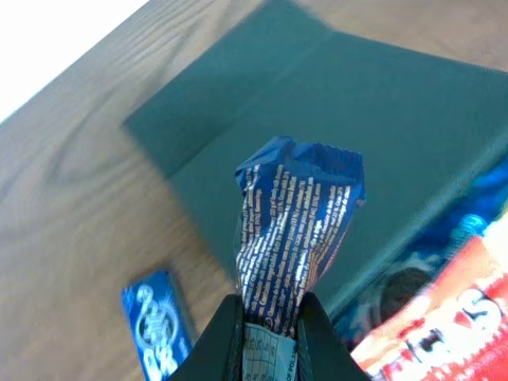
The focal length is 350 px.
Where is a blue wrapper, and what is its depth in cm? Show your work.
Pixel: (162, 331)
Endpoints: (132, 334), (184, 318)
Size in pixels = √((184 − 132)² + (334 − 318)²) = 54 px
Actual size ≈ 3.8 cm
Depth = focal length × actual size ÷ size in pixels = 350 × 3.8 ÷ 54 = 24.6 cm
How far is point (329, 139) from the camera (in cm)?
23.1
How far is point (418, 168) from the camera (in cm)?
18.8
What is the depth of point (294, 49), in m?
0.309
